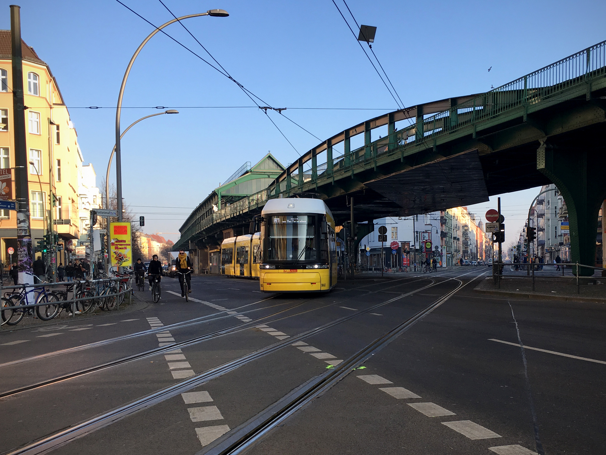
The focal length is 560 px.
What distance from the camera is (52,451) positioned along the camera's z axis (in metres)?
4.09

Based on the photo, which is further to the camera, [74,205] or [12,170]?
[74,205]

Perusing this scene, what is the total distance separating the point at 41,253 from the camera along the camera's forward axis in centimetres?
2279

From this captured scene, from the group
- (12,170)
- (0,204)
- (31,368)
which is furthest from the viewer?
(12,170)

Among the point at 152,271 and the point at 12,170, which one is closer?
the point at 152,271

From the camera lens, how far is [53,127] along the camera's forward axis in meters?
49.8

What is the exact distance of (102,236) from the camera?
4554 cm

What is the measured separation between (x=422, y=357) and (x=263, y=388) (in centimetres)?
273

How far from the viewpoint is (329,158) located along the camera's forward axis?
1497 inches

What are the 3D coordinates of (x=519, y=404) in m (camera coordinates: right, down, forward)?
(2.03, 1.66, 5.23)

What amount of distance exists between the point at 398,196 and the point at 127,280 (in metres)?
21.5

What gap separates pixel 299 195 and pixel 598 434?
123 feet

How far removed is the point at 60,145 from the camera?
52.7 metres

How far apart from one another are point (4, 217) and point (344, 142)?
27077 mm

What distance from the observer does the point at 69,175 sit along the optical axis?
193 feet

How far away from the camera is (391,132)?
31.3 meters

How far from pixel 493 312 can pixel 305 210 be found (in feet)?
25.9

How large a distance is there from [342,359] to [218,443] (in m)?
3.64

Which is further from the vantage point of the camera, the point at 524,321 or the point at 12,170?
the point at 12,170

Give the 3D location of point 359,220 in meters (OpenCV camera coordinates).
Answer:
(5.46, -0.66, 53.93)

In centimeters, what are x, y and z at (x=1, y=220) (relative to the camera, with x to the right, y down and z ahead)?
(-2307, -54, 4287)

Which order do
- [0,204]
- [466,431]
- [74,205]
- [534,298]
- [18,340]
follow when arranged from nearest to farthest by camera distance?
[466,431], [18,340], [0,204], [534,298], [74,205]

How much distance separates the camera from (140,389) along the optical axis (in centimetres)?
598
